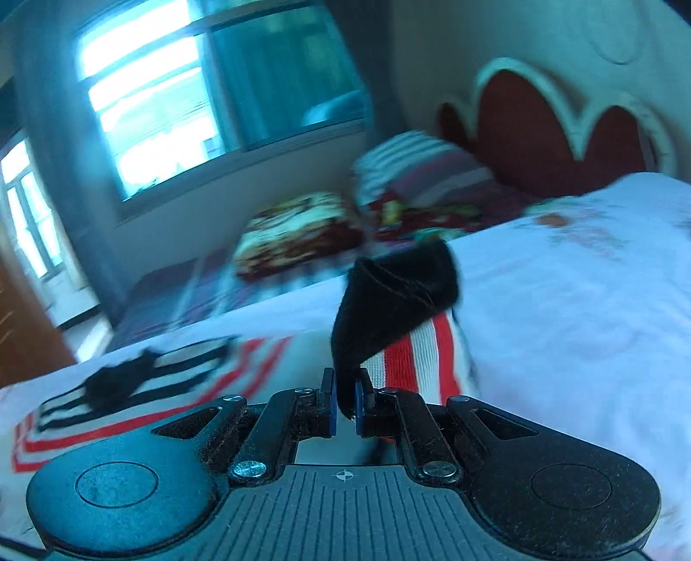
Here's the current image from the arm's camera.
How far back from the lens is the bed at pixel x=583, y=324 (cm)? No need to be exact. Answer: 23 centimetres.
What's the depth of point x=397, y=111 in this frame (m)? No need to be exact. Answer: 1.52 metres.
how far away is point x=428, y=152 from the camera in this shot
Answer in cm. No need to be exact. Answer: 114 centimetres.
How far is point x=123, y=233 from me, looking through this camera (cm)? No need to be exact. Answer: 148 centimetres.
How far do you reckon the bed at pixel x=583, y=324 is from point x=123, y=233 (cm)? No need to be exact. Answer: 197 centimetres.
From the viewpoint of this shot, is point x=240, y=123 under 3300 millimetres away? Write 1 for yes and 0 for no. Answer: 1
